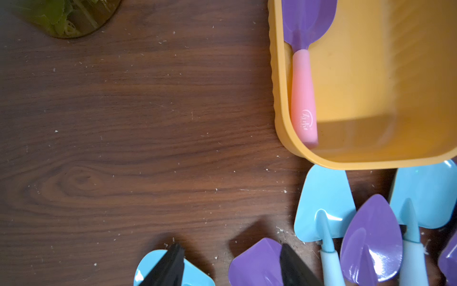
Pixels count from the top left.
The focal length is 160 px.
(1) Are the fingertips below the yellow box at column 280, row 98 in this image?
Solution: Yes.
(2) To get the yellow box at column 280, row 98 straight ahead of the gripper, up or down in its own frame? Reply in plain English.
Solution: In the gripper's frame, pointing straight at the yellow box at column 280, row 98 requires the gripper to move up.
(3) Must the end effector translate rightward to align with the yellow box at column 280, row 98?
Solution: yes
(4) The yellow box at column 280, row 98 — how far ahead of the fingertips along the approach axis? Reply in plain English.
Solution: The approach depth from the fingertips to the yellow box at column 280, row 98 is about 2.9 inches.
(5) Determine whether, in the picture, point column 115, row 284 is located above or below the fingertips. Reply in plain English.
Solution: Point column 115, row 284 appears below the fingertips in the picture.
